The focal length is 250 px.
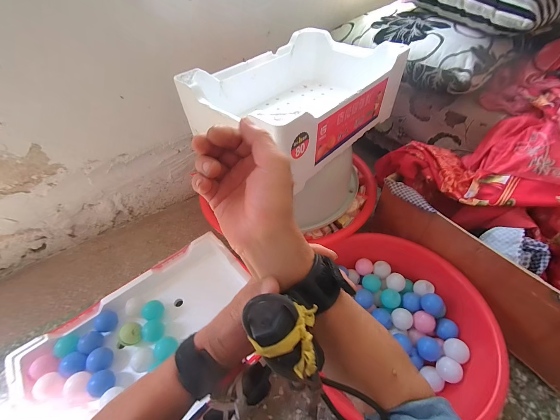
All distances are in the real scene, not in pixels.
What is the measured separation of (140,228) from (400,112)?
1.168 meters

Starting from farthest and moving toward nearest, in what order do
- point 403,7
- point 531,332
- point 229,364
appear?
point 403,7
point 531,332
point 229,364

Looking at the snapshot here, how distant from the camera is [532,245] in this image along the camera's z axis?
0.586m

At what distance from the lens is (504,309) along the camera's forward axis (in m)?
0.649

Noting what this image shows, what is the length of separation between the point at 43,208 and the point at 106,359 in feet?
1.912

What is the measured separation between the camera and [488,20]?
73.4 centimetres

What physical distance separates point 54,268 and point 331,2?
1468 mm

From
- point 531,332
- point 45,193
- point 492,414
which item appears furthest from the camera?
point 45,193

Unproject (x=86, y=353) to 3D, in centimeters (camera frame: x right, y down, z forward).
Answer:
(-47.4, 35.1, 61.3)

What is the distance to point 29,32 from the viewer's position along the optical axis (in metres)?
0.657

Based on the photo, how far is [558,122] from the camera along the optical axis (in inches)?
25.12

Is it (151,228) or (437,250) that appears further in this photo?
(151,228)

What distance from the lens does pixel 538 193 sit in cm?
60.8

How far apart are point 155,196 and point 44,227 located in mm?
374

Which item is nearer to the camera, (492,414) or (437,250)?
(492,414)

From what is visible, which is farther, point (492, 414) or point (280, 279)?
point (492, 414)

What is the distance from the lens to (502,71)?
2.788 feet

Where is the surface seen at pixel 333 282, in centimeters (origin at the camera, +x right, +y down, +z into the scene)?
(4.4, 5.9, 20.5)

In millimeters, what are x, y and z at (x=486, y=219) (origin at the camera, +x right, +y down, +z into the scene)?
(572, 25, 693)

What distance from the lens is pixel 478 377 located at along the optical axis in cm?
55.2

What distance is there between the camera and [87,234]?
100.0 cm

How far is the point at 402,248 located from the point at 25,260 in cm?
130.8

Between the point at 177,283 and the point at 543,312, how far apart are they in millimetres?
922
